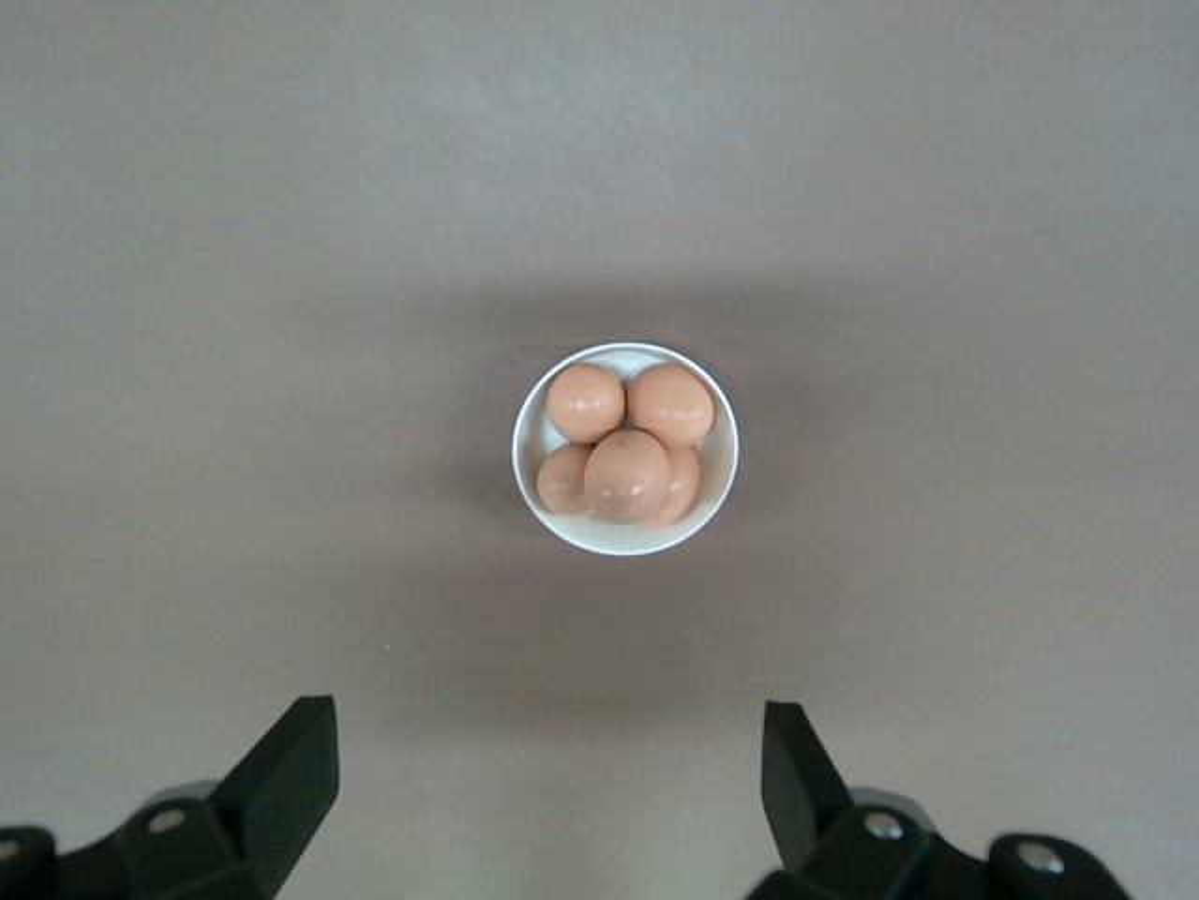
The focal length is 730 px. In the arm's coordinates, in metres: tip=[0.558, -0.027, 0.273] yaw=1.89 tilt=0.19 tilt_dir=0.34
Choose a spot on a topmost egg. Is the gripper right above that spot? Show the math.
Topmost egg: pixel (585, 402)
Where the gripper would land: (576, 437)
Offset right in the picture ≈ 0.004 m
Offset up in the picture ≈ 0.019 m
Picture right, in the arm's axes = (cos(yaw), sin(yaw)) = (cos(1.89), sin(1.89)) = (-0.314, 0.949)
Picture up, in the arm's axes = (-sin(yaw), cos(yaw)) = (-0.949, -0.314)
Move = offset right × picture right + offset up × picture up = 0.004 × (-0.314, 0.949) + 0.019 × (-0.949, -0.314) = (-0.019, -0.002) m
Target = tip + move = (0.558, -0.027) + (-0.019, -0.002) = (0.539, -0.029) m
Distance to move = √((-0.019)² + (-0.002)²) = 0.019 m
Lined up (within 0.02 m)? 0.019 < 0.02, so yes
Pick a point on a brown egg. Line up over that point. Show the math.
Brown egg: pixel (626, 479)
Where the gripper would land: (576, 437)
Offset right in the picture ≈ 0.025 m
Offset up in the picture ≈ -0.018 m
Picture right, in the arm's axes = (cos(yaw), sin(yaw)) = (cos(1.89), sin(1.89)) = (-0.314, 0.949)
Picture up, in the arm's axes = (-sin(yaw), cos(yaw)) = (-0.949, -0.314)
Move = offset right × picture right + offset up × picture up = 0.025 × (-0.314, 0.949) + (-0.018) × (-0.949, -0.314) = (0.009, 0.029) m
Target = tip + move = (0.558, -0.027) + (0.009, 0.029) = (0.567, 0.002) m
Distance to move = √(0.009² + 0.029²) = 0.030 m
Already lined up (within 0.02 m)? 0.030 ≥ 0.02, so no
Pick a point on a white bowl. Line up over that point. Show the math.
White bowl: pixel (534, 439)
Where the gripper would land: (576, 437)
Offset right in the picture ≈ -0.024 m
Offset up in the picture ≈ -0.008 m
Picture right, in the arm's axes = (cos(yaw), sin(yaw)) = (cos(1.89), sin(1.89)) = (-0.314, 0.949)
Picture up, in the arm's axes = (-sin(yaw), cos(yaw)) = (-0.949, -0.314)
Move = offset right × picture right + offset up × picture up = -0.024 × (-0.314, 0.949) + (-0.008) × (-0.949, -0.314) = (0.015, -0.020) m
Target = tip + move = (0.558, -0.027) + (0.015, -0.020) = (0.573, -0.047) m
Distance to move = √(0.015² + (-0.020)²) = 0.025 m
Already lined up (within 0.02 m)? 0.025 ≥ 0.02, so no
